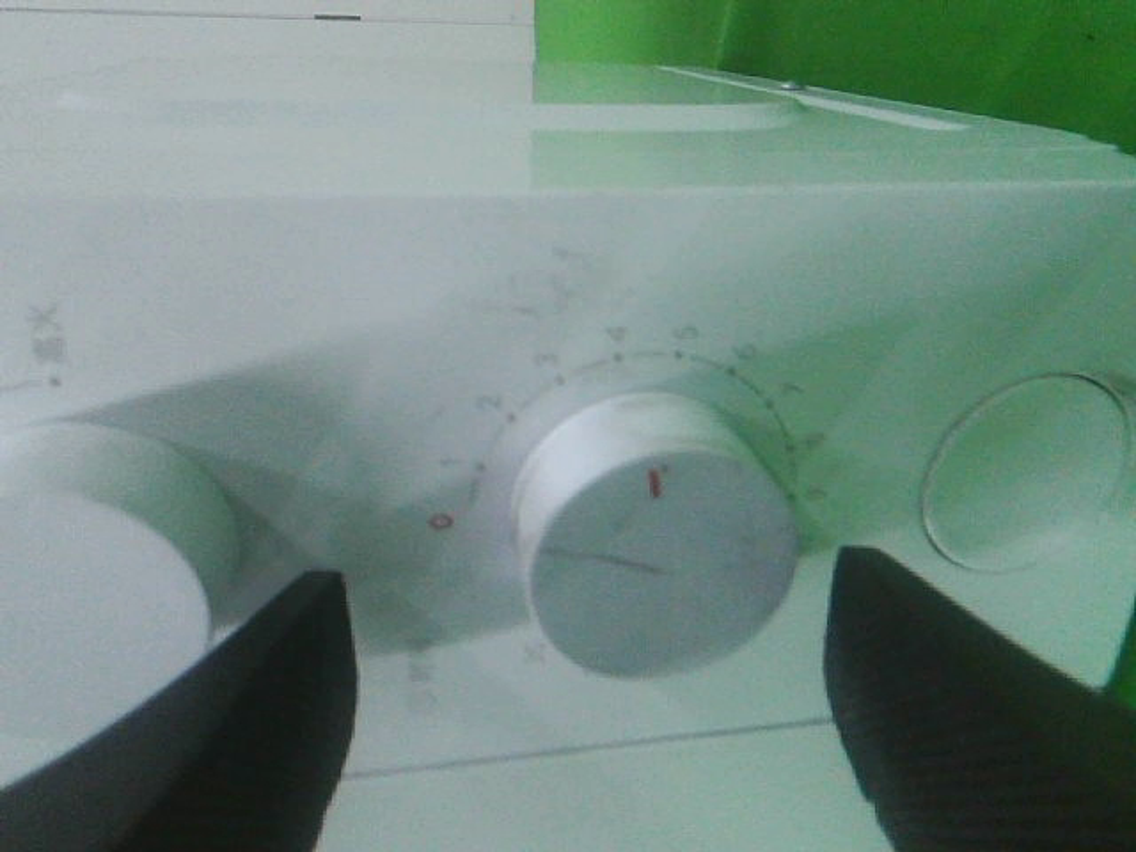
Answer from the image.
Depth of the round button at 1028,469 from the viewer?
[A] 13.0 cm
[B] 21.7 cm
[A]
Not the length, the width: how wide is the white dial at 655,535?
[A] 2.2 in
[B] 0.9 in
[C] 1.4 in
[C]
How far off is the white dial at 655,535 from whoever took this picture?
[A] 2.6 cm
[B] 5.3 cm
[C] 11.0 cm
[C]
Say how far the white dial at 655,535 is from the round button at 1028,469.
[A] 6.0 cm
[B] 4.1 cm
[A]
